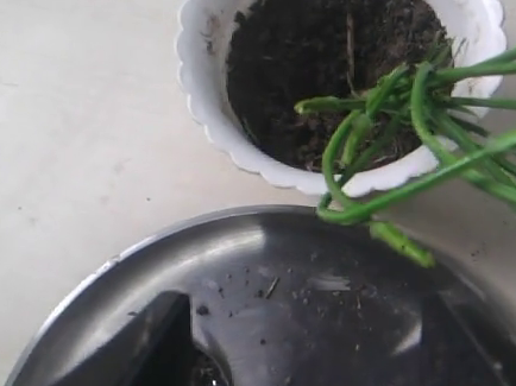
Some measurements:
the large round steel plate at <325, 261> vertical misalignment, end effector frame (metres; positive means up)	-0.06
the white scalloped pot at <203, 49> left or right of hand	left
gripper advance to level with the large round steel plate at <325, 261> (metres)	0.13
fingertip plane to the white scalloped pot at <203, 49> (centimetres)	12
